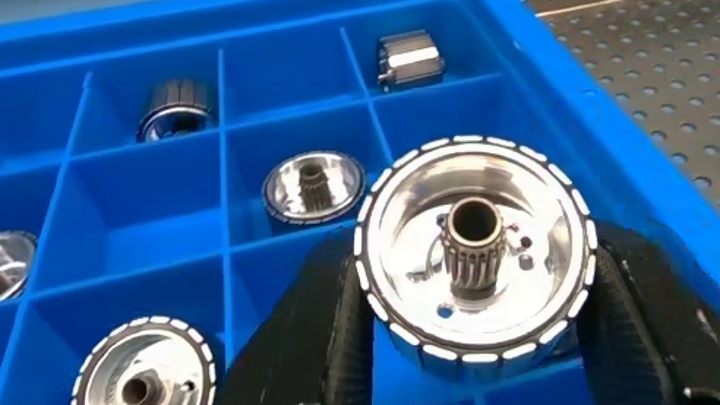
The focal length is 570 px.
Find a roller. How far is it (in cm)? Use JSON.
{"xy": [474, 253], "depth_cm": 8.5}
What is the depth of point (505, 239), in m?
0.090
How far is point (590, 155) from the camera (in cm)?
16.0
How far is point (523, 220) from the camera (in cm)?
9.9
